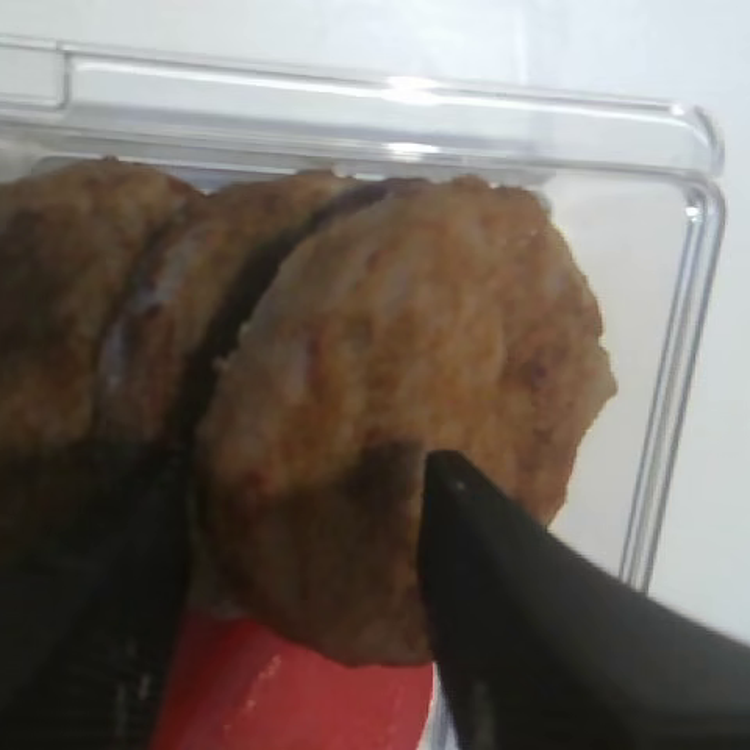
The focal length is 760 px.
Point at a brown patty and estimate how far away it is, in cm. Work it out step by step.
Position in the image: (433, 321)
Opposite edges: (285, 633), (525, 193)
Size in the image = √((525 − 285)² + (633 − 193)²) = 501 px
Actual size ≈ 8.1 cm
Distance = focal length × actual size / size in the image = 760 × 8.1 / 501 = 12.3 cm
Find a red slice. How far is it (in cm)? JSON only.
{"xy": [246, 691], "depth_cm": 15.9}
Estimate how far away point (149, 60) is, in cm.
15.9
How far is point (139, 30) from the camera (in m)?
0.157
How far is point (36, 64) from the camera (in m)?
0.155
